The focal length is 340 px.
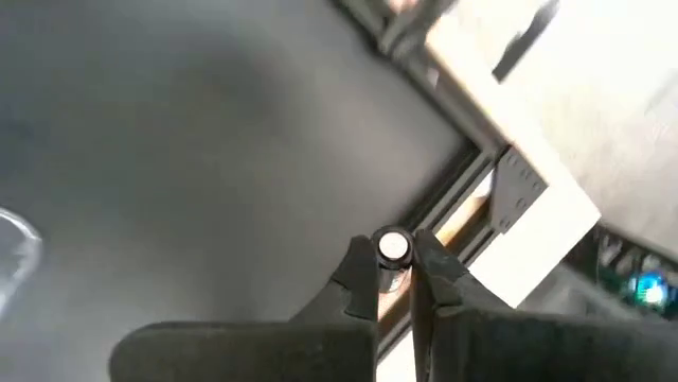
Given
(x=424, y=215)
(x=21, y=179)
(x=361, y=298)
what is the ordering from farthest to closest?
(x=424, y=215), (x=21, y=179), (x=361, y=298)

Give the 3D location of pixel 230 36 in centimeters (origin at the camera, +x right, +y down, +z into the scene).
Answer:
(-6.4, -9.0, 19.6)

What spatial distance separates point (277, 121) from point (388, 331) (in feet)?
0.645

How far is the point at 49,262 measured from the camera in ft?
0.689

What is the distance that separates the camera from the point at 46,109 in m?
0.183

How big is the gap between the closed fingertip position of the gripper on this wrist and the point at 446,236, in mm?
201

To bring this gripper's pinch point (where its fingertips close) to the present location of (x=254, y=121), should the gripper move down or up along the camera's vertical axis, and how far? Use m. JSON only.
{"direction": "up", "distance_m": 0.064}

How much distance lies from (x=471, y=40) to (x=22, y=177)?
28.1cm

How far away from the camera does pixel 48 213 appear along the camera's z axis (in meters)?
0.200

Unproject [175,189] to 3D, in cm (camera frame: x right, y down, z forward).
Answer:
(-10.5, -0.2, 21.7)

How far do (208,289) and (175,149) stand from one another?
0.342ft

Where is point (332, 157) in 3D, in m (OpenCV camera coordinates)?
(-0.006, -0.025, 0.240)

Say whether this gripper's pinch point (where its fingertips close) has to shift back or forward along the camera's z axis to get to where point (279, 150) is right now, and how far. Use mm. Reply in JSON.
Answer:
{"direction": "forward", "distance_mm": 119}

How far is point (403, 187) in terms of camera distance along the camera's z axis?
0.873ft

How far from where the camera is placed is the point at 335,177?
0.809 ft

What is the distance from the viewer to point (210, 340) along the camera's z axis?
1.35 inches

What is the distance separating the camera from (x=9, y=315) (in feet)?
0.704

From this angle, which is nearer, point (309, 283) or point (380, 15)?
point (380, 15)

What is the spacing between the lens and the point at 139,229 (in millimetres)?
219

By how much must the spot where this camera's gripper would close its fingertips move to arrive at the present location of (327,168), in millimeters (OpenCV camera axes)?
(-20, -36, 133)

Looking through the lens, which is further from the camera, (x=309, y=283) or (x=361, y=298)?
(x=309, y=283)

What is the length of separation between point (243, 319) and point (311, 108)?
169 mm

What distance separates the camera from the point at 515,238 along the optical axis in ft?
0.999

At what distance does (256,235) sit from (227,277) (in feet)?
0.129

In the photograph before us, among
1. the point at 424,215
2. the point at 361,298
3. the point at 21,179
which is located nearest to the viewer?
the point at 361,298

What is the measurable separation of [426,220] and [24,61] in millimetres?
263

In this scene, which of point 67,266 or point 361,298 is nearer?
point 361,298
